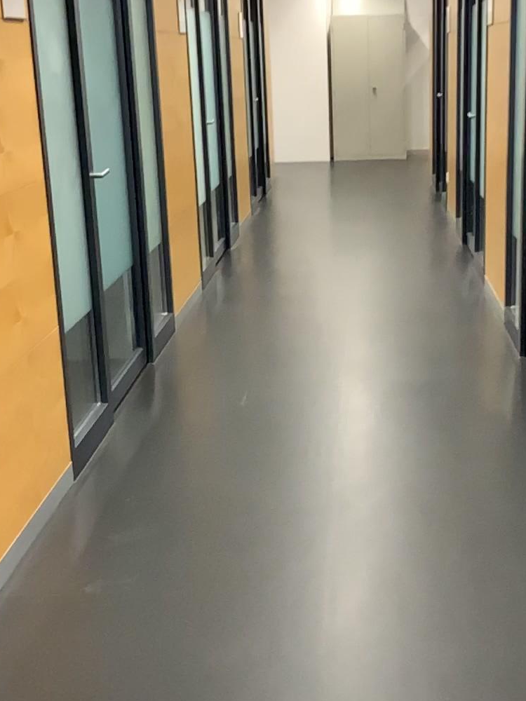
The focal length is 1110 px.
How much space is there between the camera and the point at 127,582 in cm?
322

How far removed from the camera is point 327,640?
2.85m

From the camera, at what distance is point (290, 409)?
462cm

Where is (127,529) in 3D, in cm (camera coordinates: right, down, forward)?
(-43, 57, 359)

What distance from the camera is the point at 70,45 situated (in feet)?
13.3

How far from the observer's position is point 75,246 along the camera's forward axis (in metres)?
4.15

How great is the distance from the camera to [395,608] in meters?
2.99

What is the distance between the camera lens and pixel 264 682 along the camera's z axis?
2.67 metres

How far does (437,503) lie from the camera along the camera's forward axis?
3659 millimetres

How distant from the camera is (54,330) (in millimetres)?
3794
